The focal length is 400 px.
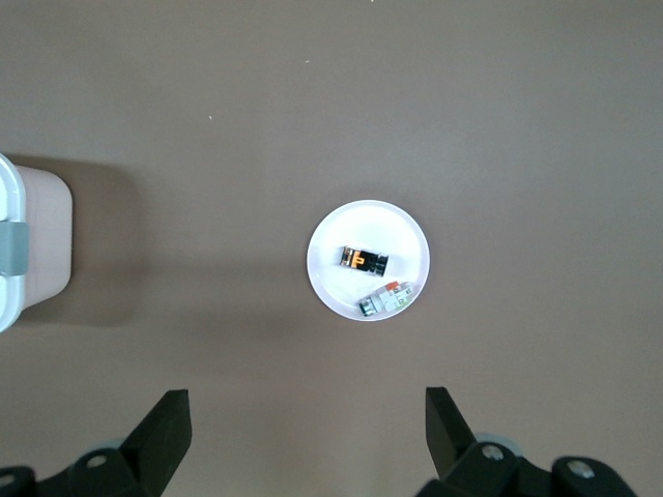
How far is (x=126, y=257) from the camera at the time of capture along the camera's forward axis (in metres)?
0.627

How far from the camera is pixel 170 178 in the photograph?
614 millimetres

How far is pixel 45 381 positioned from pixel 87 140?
0.398 meters

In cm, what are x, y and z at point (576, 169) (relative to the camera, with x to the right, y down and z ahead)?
(36.8, -12.3, 60.3)

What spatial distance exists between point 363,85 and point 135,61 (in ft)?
1.129

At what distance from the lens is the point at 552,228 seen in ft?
2.009

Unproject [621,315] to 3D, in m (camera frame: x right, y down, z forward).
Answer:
(0.452, 0.103, 0.625)

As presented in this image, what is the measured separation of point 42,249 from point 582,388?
2.718ft

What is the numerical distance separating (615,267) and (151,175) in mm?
732

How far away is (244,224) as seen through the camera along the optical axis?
62.0 centimetres

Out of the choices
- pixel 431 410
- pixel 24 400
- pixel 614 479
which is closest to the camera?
pixel 614 479

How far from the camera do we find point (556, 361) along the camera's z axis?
634 millimetres

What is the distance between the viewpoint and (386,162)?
607 mm

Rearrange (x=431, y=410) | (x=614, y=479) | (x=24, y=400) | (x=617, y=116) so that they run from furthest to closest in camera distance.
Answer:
(x=24, y=400) → (x=617, y=116) → (x=431, y=410) → (x=614, y=479)

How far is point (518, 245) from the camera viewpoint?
24.26 inches

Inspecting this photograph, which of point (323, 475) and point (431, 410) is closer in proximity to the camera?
point (431, 410)

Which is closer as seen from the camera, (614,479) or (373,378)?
(614,479)

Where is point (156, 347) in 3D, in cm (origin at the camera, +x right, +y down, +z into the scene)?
(-28.5, 15.7, 64.2)

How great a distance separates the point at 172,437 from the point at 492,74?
631 mm

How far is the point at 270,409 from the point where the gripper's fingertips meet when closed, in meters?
0.533

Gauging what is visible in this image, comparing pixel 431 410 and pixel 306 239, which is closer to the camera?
pixel 431 410

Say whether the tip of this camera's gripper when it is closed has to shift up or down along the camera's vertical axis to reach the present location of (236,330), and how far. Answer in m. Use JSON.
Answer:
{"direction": "down", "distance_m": 0.069}

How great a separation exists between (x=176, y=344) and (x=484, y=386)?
49.8cm

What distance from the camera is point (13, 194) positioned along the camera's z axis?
47.0 cm

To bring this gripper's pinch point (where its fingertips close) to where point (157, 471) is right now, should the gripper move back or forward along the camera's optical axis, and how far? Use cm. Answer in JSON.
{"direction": "back", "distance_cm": 4.1}

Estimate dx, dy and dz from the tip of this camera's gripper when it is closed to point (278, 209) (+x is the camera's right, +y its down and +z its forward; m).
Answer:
(-0.075, -0.122, 0.453)

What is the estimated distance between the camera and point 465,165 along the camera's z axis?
60.5cm
